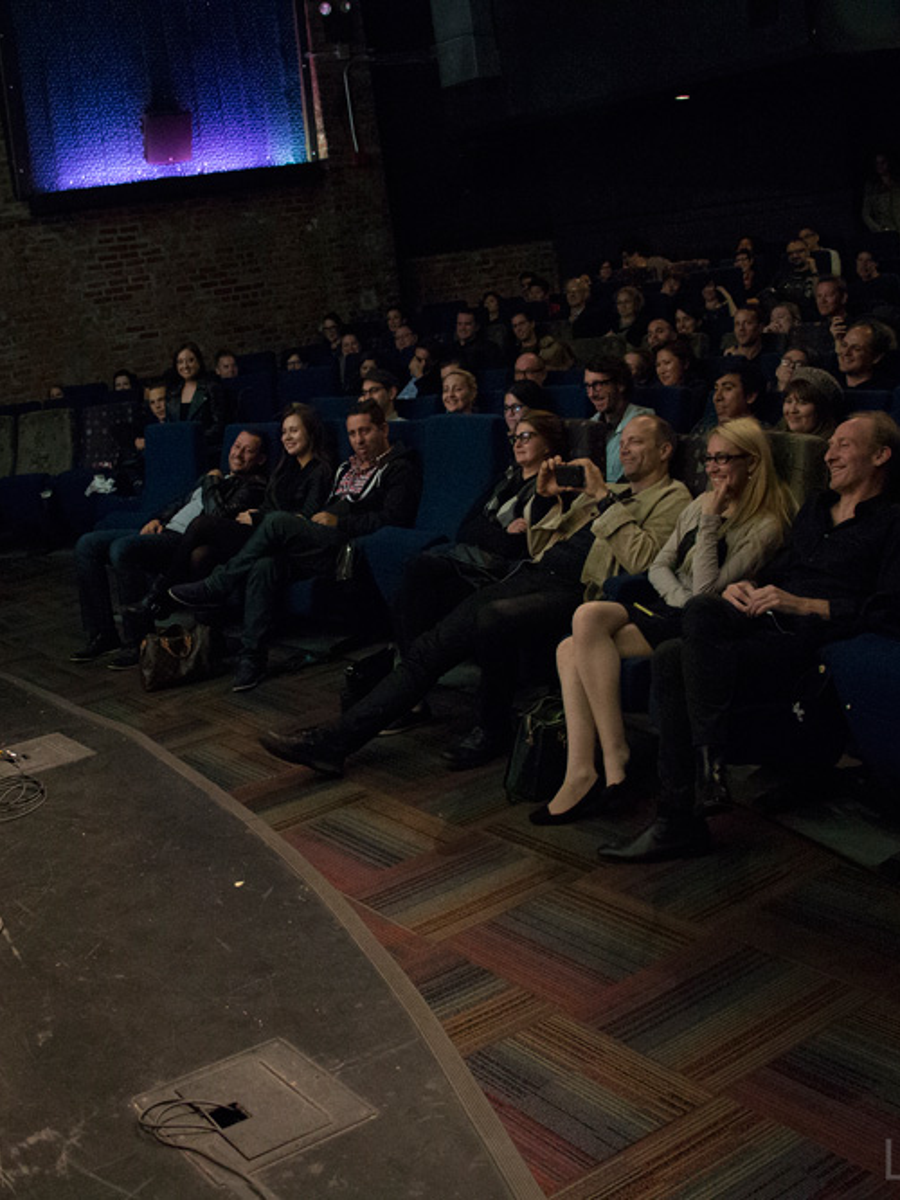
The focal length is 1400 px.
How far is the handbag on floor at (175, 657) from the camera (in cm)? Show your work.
Edges: (138, 663), (212, 662)
True size ≈ 28.7 cm
Size in pixels = √((212 - 138)² + (663 - 662)²) = 74 px
Distance = focal length · true size / size in pixels = 1400 · 28.7 / 74 = 543.0 cm
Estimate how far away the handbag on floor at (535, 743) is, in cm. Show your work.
Edges: (550, 694), (533, 802)
True size ≈ 30.0 cm
Size in pixels = √((550 - 533)² + (802 - 694)²) = 109 px
Distance = focal length · true size / size in pixels = 1400 · 30.0 / 109 = 385.3 cm
